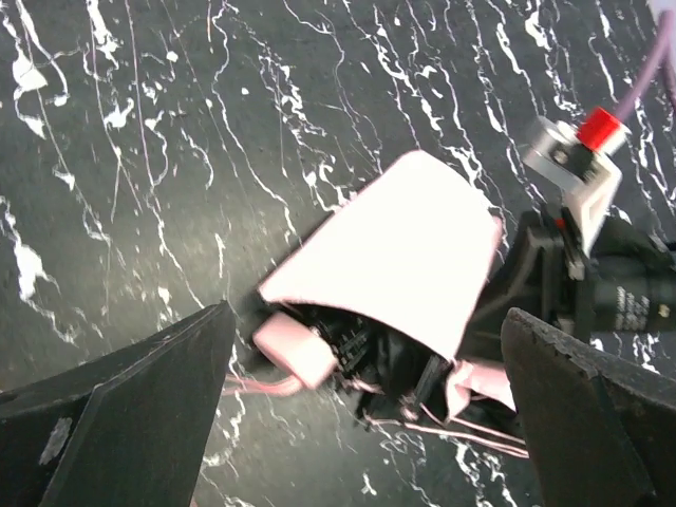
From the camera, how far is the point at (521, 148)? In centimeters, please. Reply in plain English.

The estimated depth of the point at (521, 148) from the camera is 41.9 cm.

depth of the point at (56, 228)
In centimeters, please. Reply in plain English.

The point at (56, 228) lies at roughly 26.2 cm from the camera.

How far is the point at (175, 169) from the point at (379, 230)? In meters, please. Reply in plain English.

The direct distance between the point at (175, 169) and the point at (379, 230) works out to 0.133 m.

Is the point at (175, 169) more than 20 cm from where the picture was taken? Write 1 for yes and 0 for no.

1

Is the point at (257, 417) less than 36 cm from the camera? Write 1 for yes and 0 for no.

1

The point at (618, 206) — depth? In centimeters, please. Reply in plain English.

In this image, the depth of the point at (618, 206) is roughly 46.7 cm.

